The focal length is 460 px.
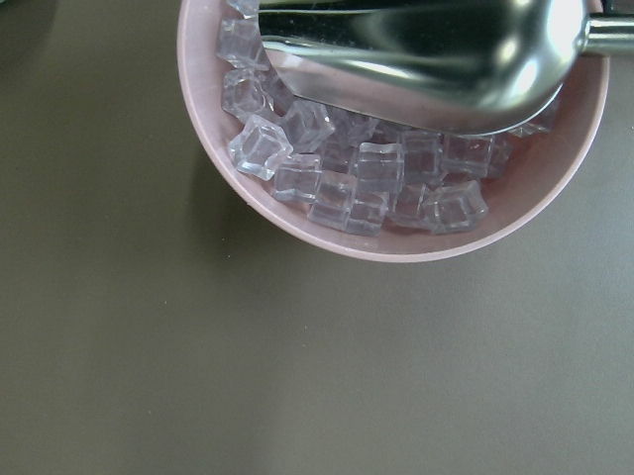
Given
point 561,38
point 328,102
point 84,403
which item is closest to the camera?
point 561,38

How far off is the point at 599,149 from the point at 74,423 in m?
0.387

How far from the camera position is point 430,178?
0.250 m

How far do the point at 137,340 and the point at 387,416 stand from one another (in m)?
0.167

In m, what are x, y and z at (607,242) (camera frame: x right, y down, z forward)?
(0.194, 0.005, 0.306)

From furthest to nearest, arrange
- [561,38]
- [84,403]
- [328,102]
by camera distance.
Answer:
[84,403], [328,102], [561,38]

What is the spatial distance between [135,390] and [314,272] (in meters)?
0.135

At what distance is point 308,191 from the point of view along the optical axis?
25.2 centimetres

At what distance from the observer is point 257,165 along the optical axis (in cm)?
23.5

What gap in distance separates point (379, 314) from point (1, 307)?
0.790 feet

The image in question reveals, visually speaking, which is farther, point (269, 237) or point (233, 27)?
point (269, 237)

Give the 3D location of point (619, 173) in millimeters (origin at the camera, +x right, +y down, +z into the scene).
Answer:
(205, -42, 310)

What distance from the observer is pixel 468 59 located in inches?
8.11

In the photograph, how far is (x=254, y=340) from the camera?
0.293 m

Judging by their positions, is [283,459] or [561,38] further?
[283,459]

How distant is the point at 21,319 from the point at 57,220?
0.218 feet

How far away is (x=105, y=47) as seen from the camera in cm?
30.4

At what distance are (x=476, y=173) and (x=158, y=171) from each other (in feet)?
0.646

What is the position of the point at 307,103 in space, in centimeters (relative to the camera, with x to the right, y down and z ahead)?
(-0.6, -6.9, 23.8)

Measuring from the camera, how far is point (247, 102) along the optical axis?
0.248 m

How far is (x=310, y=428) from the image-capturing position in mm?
291

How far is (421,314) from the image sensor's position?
298mm

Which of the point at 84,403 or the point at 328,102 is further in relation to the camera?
the point at 84,403
